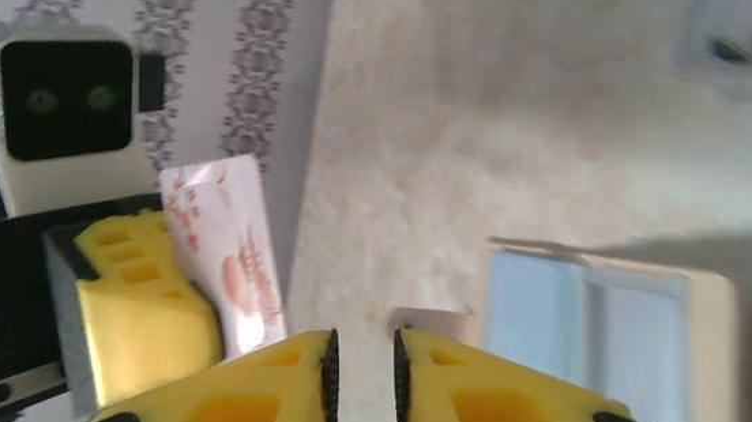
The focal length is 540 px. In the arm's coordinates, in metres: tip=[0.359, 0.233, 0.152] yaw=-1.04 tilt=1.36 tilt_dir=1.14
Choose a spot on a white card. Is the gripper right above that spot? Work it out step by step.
White card: pixel (221, 251)
Spot straight below the gripper: right of the picture
Gap right in the picture ≈ -0.038 m
Gap up in the picture ≈ 0.028 m
Picture right, in the arm's axes = (cos(yaw), sin(yaw)) = (cos(-1.04), sin(-1.04)) = (0.506, -0.862)
Picture up, in the arm's axes = (-sin(yaw), cos(yaw)) = (0.862, 0.506)
Move = gap right × picture right + gap up × picture up = -0.038 × (0.506, -0.862) + 0.028 × (0.862, 0.506) = (0.005, 0.047) m
Goal = tip + move = (0.359, 0.233) + (0.005, 0.047) = (0.364, 0.280) m
Distance to move = √(0.005² + 0.047²) = 0.047 m
Lined up (within 0.02 m)? 0.047 ≥ 0.02, so no
